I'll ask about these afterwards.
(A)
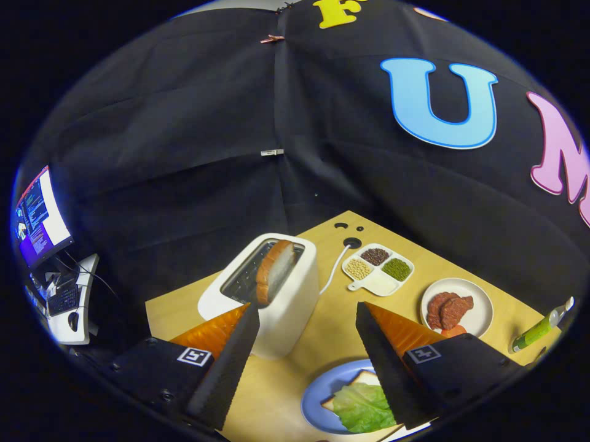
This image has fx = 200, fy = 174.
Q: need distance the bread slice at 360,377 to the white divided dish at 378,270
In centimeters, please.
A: Estimated: 28.7 centimetres.
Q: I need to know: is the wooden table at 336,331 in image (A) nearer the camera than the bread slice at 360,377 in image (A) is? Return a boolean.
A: false
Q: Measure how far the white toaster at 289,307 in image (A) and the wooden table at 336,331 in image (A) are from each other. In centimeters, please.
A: Looks like 16.7 centimetres.
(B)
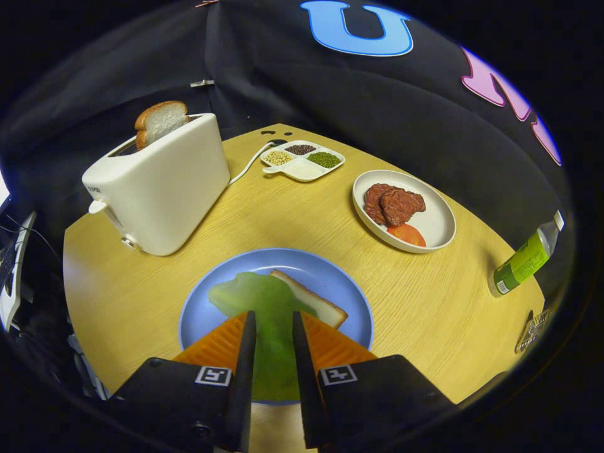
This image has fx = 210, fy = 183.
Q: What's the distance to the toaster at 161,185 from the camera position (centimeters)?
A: I'd say 19.4 centimetres.
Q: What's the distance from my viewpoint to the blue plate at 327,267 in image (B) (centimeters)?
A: 22.5 centimetres or so.
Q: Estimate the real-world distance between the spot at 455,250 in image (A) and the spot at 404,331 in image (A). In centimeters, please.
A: They're about 55.7 centimetres apart.
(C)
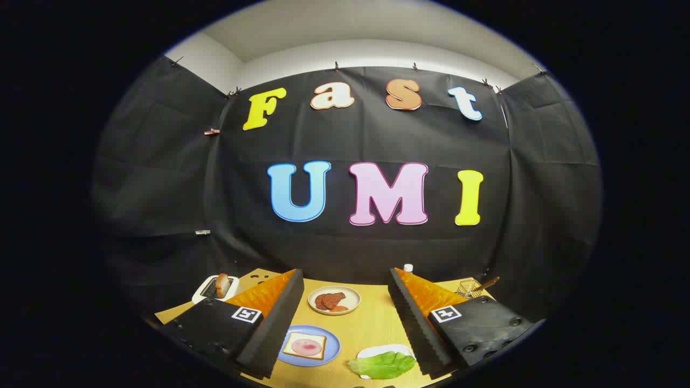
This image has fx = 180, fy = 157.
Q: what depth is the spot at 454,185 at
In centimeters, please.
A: Maybe 71.3 centimetres.
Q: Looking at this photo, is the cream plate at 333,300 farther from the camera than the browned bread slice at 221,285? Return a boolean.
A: true
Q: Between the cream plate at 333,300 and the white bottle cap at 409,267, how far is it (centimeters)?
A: They're about 31.1 centimetres apart.
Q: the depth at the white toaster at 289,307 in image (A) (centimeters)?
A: Looks like 24.1 centimetres.
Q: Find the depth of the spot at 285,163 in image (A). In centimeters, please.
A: About 92.5 centimetres from the camera.
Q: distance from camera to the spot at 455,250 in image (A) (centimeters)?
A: Estimated at 45.6 centimetres.
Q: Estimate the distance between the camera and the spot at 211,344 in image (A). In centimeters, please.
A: Looks like 8.1 centimetres.
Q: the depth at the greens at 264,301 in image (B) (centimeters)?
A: Around 16.3 centimetres.
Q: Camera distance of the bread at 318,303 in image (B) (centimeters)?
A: I'd estimate 19.9 centimetres.
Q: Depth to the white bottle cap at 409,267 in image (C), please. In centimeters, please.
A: Roughly 50.5 centimetres.
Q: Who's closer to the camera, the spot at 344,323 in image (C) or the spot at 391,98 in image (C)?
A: The spot at 344,323 in image (C), it seems.
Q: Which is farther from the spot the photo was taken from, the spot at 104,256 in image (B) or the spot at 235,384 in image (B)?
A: The more distant is the spot at 104,256 in image (B).
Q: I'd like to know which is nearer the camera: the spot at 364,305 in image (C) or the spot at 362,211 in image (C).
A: It looks like the spot at 364,305 in image (C) is nearer.
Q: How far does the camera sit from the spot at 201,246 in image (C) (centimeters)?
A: Around 78.6 centimetres.
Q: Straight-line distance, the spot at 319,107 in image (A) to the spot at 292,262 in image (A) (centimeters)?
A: 70.6 centimetres
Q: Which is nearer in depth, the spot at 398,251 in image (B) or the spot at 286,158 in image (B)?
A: The spot at 398,251 in image (B) is the nearer one.
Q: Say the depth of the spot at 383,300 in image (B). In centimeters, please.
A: 23.0 centimetres from the camera.
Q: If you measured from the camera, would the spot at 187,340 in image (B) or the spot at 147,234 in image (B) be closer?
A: I'd say the spot at 187,340 in image (B).
